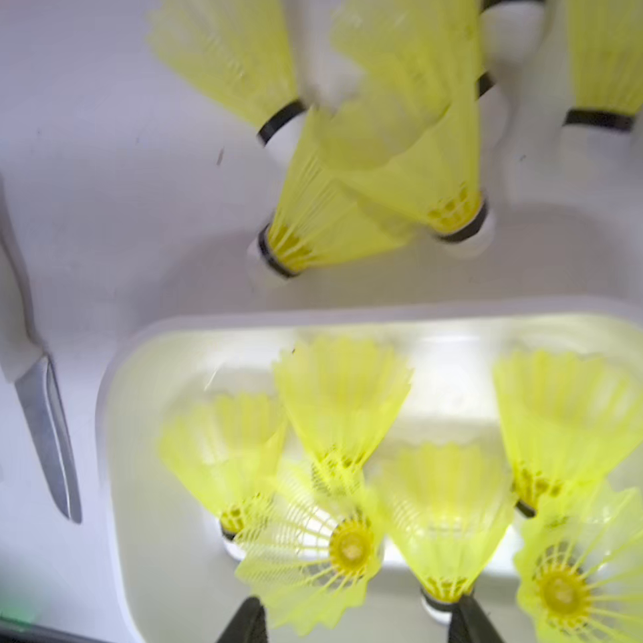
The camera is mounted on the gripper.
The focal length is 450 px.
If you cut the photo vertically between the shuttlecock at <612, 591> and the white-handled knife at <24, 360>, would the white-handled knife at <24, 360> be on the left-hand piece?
Yes.
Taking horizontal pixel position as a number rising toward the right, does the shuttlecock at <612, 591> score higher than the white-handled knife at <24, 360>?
Yes.
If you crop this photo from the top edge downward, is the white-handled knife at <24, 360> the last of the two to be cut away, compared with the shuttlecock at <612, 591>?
No.
